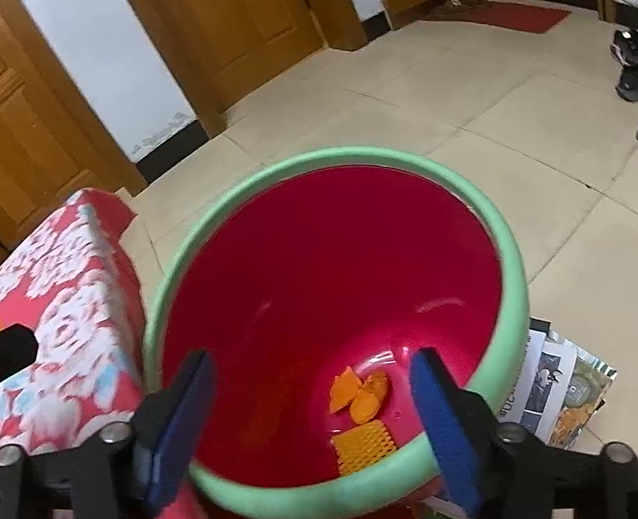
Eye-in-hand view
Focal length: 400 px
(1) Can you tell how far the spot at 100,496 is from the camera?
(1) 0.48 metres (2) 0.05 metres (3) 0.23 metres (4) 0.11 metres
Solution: (2)
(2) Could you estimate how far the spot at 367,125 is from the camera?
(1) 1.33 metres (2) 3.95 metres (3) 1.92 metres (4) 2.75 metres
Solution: (1)
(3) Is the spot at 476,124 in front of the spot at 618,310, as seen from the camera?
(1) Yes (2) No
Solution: (2)
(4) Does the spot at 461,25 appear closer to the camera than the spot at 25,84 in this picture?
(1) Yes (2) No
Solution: (2)
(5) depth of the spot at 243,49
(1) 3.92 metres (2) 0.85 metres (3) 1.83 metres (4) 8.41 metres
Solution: (3)
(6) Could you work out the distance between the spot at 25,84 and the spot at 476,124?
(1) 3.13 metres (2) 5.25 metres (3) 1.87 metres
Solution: (3)
